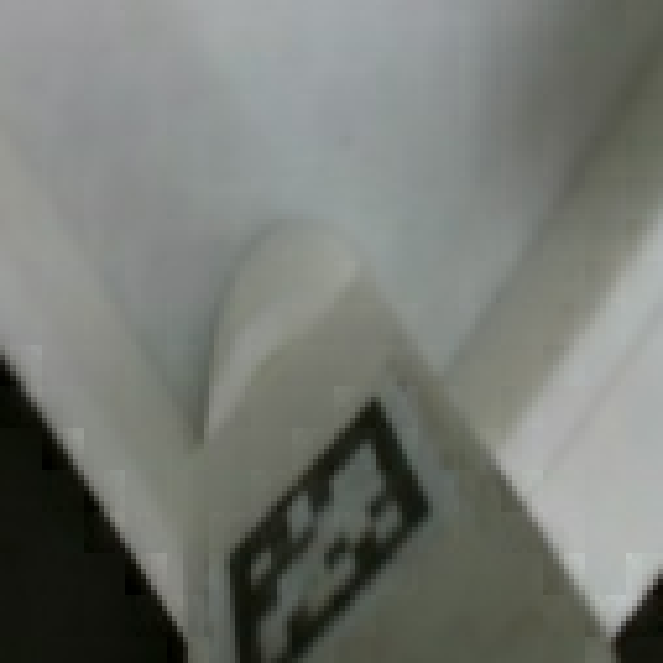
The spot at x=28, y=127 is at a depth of 14 centimeters.
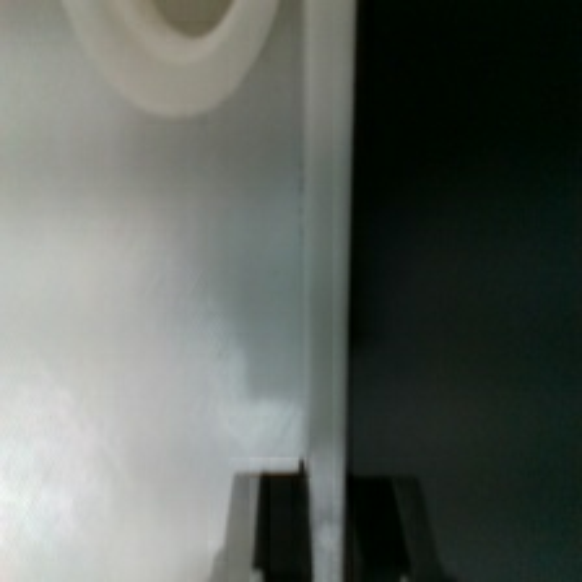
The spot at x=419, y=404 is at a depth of 13 centimeters.
